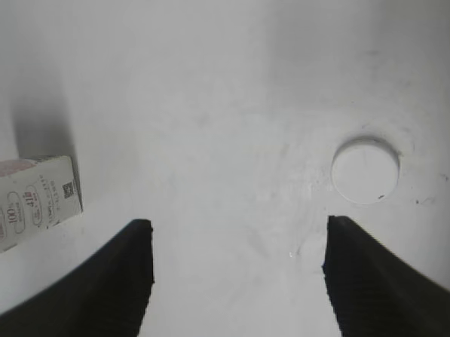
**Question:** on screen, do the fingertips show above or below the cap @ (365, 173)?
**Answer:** below

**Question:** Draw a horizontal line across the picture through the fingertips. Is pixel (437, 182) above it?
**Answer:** yes

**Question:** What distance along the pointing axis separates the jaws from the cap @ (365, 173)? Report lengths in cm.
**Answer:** 11.1 cm

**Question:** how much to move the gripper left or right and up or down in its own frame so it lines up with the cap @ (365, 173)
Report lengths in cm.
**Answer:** 8.3 cm to the right and 2.9 cm down

